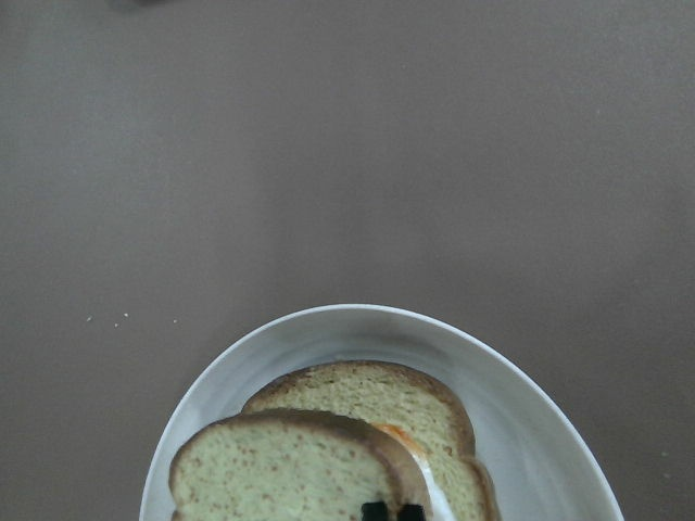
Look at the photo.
- How far is the point at (70,139) to the point at (196,72) in centimeters?
= 10.2
- Estimate the distance between the camera and the point at (552,208). [centimeters]
= 21.0
- 14 centimetres — is the point at (335,224) closer than that to the camera? Answer yes or no.
= no
- Which object has the greater depth, the point at (196,72) or the point at (300,237)?
= point at (196,72)
- Is the point at (70,139) or the point at (390,470) the nearer one?
= point at (390,470)
- What is the depth value of the point at (477,277) in centimeters?
= 21.6
- Measure how far the point at (477,277) and the point at (300,237) are from each other. [centimeters]
= 8.9
